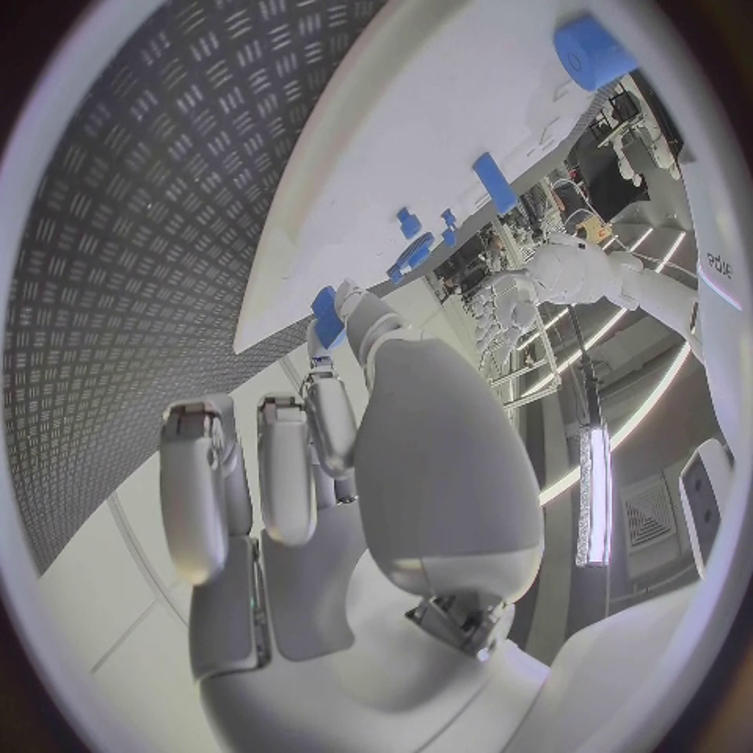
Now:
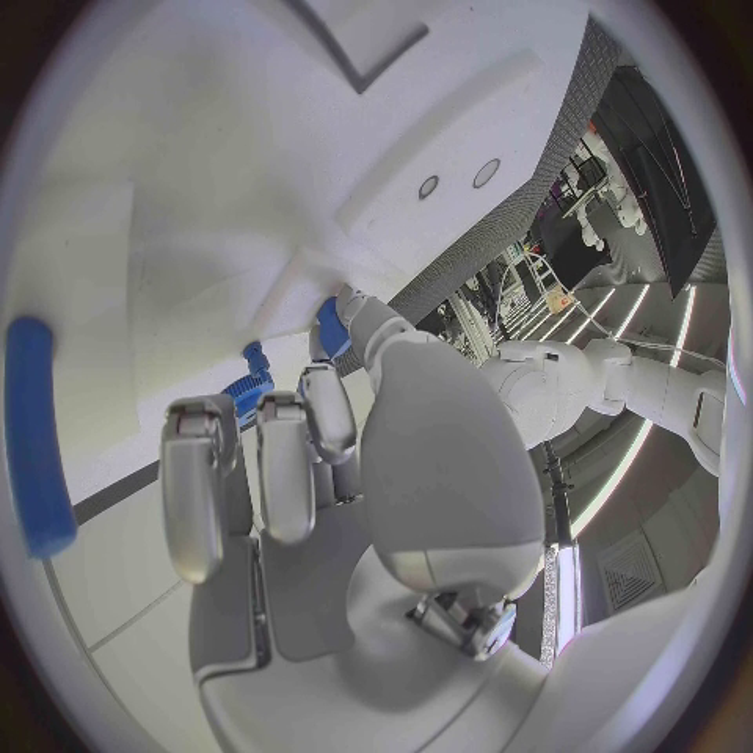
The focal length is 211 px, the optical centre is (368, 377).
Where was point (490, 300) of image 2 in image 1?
[532, 218]
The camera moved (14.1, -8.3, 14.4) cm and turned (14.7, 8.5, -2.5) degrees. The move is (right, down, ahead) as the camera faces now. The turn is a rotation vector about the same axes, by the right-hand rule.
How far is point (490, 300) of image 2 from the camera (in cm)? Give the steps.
Match in image 1: (532, 218)
Lens distortion: too large to triangulate
Depth ~ 64.0 cm
